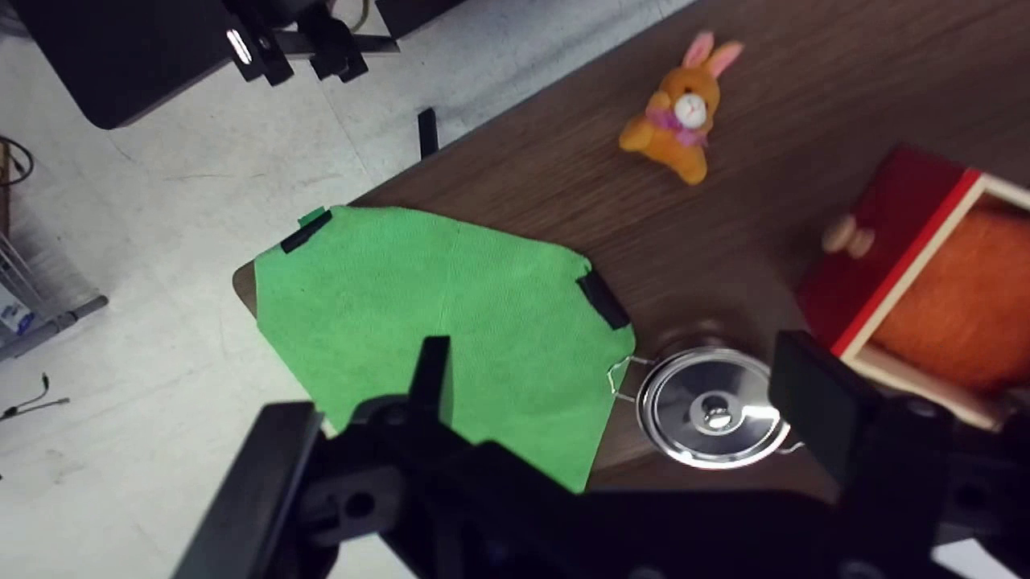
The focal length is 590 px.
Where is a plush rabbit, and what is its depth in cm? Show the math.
Position in the image: (666, 131)
Edge pixels: (659, 162), (721, 46)
Apparent size = √((721 - 659)² + (162 - 46)²) = 132 px
Actual size ≈ 7.5 cm
Distance = focal length · actual size / apparent size = 590 · 7.5 / 132 = 33.5 cm
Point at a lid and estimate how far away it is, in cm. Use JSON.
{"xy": [713, 425], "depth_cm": 42.5}
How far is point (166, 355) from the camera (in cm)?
139.7
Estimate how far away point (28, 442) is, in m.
1.608
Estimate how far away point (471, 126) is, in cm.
106.7
